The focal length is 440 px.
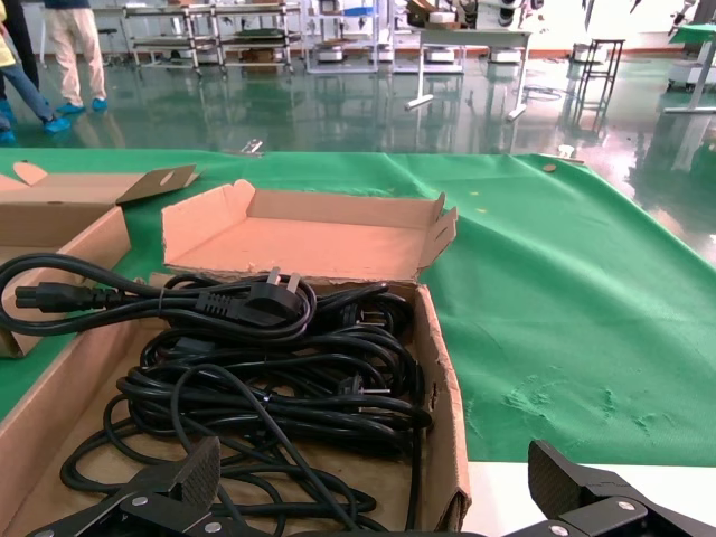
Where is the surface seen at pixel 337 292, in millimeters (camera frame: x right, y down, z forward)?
(-17, 16, 329)

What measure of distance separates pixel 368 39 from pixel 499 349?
4.516 meters

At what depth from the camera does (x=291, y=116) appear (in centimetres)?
324.3

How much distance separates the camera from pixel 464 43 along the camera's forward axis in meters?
2.656

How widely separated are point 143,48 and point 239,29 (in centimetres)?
106.6

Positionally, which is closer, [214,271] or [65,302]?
[65,302]

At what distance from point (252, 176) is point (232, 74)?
4358 mm

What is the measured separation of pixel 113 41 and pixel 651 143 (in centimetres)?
537.7

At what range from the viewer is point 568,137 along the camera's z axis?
108.27 inches

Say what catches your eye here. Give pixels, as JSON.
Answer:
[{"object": "cords", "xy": [279, 380]}, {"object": "cord box", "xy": [443, 392]}]

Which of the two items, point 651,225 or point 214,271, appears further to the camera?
point 651,225

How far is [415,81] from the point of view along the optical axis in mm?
3928

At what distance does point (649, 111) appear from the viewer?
10.198 feet

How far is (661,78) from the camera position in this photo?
12.437ft

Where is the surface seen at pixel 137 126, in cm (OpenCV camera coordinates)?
(-163.0, -104.9, 317.4)

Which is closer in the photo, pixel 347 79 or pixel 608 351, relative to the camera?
pixel 608 351

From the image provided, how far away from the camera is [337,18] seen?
4.199 meters

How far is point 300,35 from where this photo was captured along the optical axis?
425.3 centimetres
